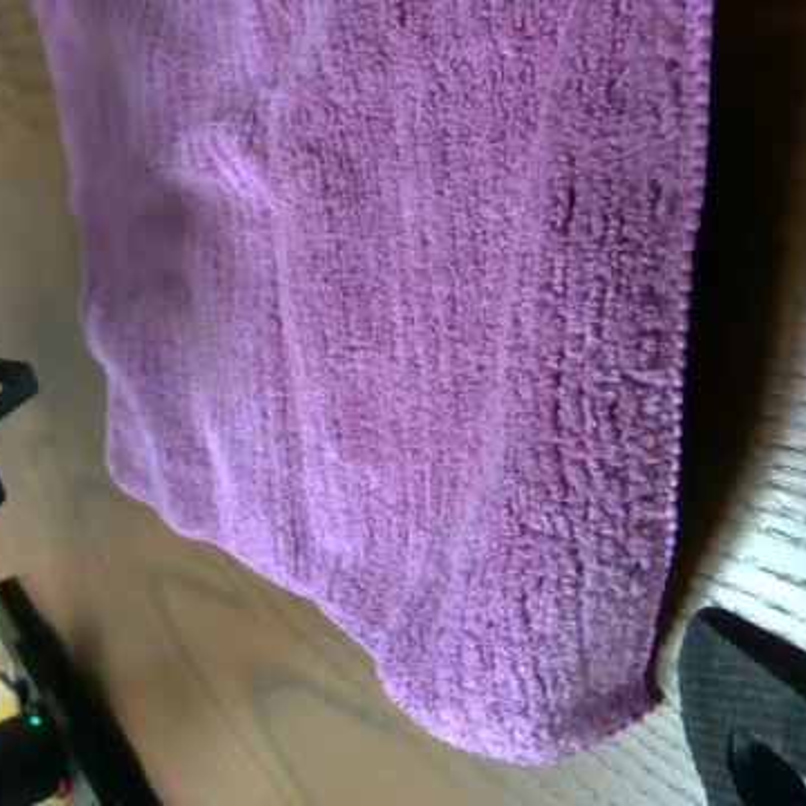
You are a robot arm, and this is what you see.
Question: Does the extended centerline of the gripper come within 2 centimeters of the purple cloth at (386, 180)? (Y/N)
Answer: N.

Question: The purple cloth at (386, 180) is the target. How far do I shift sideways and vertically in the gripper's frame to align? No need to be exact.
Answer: Right 2 centimeters / up 5 centimeters.

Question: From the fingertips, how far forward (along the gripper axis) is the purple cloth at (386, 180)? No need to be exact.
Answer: ~10 centimeters.

